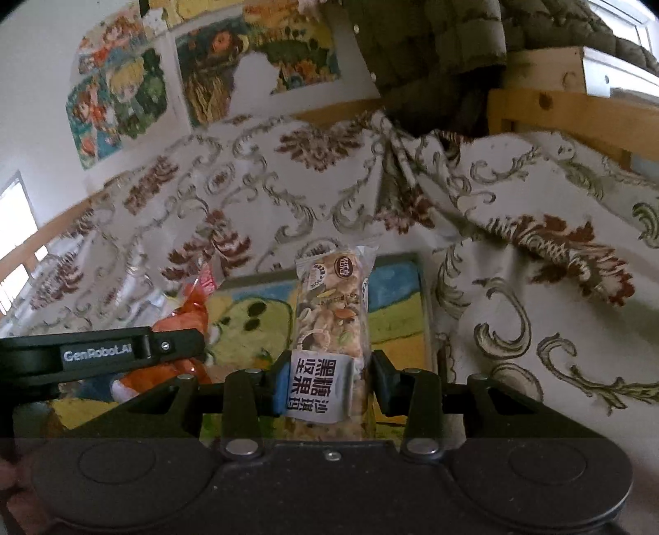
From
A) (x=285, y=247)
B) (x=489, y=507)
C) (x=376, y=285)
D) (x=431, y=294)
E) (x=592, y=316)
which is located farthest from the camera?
(x=285, y=247)

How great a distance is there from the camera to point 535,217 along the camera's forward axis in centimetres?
24.0

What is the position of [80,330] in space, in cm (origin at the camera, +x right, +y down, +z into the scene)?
(-42.6, 7.8, 38.6)

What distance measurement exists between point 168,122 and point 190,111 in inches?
3.75

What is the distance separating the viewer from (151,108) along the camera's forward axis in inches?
32.80

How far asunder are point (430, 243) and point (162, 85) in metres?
1.077

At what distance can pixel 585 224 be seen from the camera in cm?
19.6

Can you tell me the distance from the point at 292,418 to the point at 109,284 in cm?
52.7

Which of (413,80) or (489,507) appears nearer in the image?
(489,507)

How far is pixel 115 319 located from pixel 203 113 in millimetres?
811

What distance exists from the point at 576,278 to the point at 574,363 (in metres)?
0.072

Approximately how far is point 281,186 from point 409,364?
1.322ft

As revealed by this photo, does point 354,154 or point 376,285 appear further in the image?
point 354,154

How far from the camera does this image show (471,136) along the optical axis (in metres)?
0.499

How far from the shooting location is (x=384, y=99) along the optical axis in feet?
2.135

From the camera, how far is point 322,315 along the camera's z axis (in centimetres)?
14.2

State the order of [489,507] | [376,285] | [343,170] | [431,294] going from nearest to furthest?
[489,507], [431,294], [376,285], [343,170]

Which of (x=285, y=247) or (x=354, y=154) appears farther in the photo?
(x=354, y=154)

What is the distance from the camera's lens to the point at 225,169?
0.559m

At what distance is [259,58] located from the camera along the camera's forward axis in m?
0.794

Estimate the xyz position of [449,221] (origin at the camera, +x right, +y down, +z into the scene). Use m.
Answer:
(0.150, -0.081, 0.373)

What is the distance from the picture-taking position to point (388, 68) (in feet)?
1.878

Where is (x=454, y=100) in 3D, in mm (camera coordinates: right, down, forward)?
(231, -352, 482)
